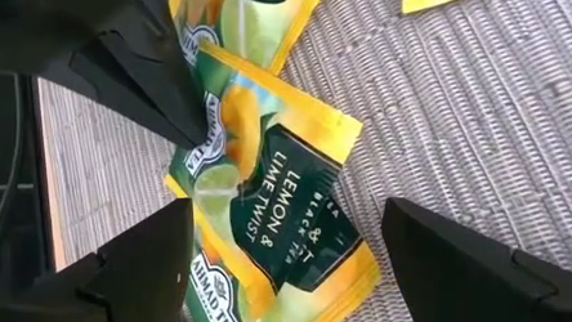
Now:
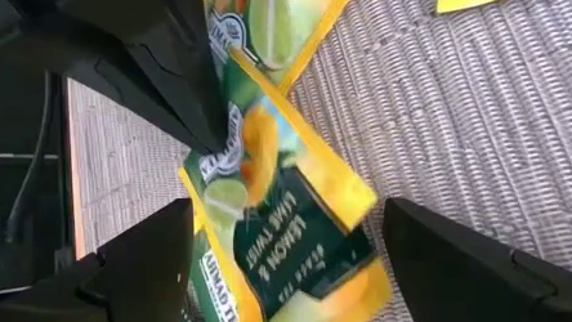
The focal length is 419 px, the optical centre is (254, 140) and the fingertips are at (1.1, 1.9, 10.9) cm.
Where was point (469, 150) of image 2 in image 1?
[442, 140]
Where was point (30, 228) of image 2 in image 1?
[7, 257]
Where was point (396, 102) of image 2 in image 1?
[370, 101]
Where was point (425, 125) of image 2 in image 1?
[400, 120]
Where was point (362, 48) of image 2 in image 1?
[335, 52]
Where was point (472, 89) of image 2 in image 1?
[440, 83]
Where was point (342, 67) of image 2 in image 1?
[317, 71]
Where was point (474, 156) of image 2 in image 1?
[448, 146]
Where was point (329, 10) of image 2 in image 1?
[298, 15]
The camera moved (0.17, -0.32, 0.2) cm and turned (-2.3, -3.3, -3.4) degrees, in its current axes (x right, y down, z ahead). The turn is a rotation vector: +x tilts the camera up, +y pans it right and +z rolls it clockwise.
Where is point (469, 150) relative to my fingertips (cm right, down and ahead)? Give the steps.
Match in image 1: (442, 140)
Lens distortion: small
Without the rotation = (442, 140) rotated by (2.3, 3.3, 3.4) degrees = (472, 135)
Shift in y = 135 - 150 = -15 px
Pixels from centre = 135 - 140 = -5 px
Depth = (focal length · move down - pixels from centre · move ahead) / shift = (419 · (-0.32) - (-5) · 0.2) / (-15) = (-134.08 - (-1)) / (-15) = -133.08 / (-15) = 8.9 cm
Right of the camera = (x - centre x) · depth / focal length = (469 - 254) · 8.9 / 419 = 4.6 cm
Down from the camera = (y - centre y) · depth / focal length = (150 - 140) · 8.9 / 419 = 0.2 cm
Offset = (right, down, depth) - fingertips = (4.6, 0.2, 8.9) - (1.1, 1.9, 10.9) = (3.5, -1.7, -2.0) cm
Would the fingertips close on that exact spot? no
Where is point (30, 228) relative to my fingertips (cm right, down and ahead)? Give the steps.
Match in image 1: (7, 257)
Lens distortion: small
Without the rotation = (7, 257) rotated by (2.3, 3.3, 3.4) degrees = (35, 222)
Shift in y = 222 - 228 = -6 px, too small to triangulate
Depth ≈ 24.9 cm
Right of the camera ≈ -13.5 cm
Down from the camera ≈ 5.3 cm
Offset = (right, down, depth) - fingertips = (-13.5, 5.3, 24.9) - (1.1, 1.9, 10.9) = (-14.6, 3.4, 14.0) cm
Would the fingertips close on that exact spot? no
